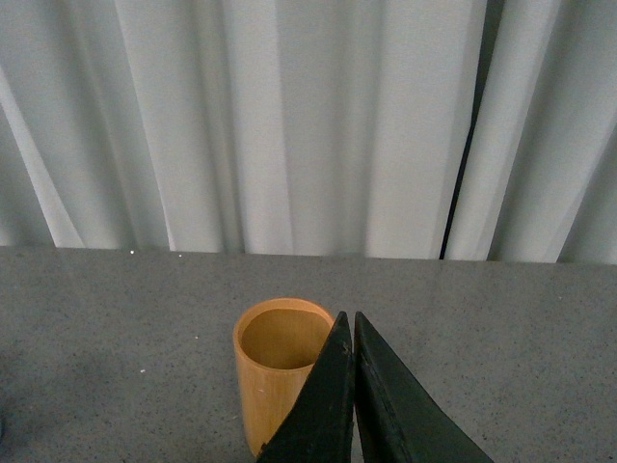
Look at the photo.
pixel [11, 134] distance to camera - 0.564 meters.
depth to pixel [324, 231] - 0.616 meters.
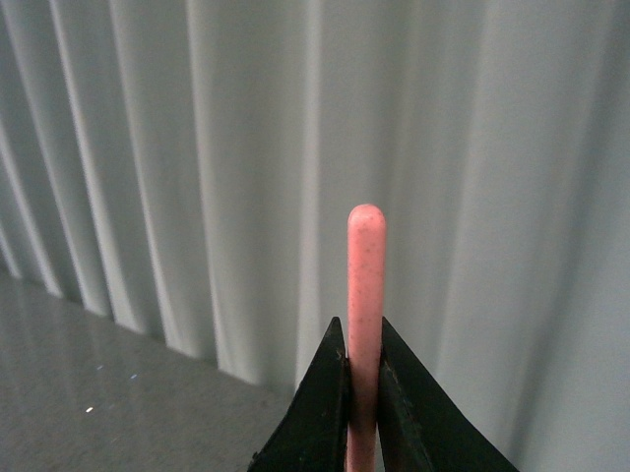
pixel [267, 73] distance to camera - 0.429 meters.
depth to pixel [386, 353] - 0.083 meters.
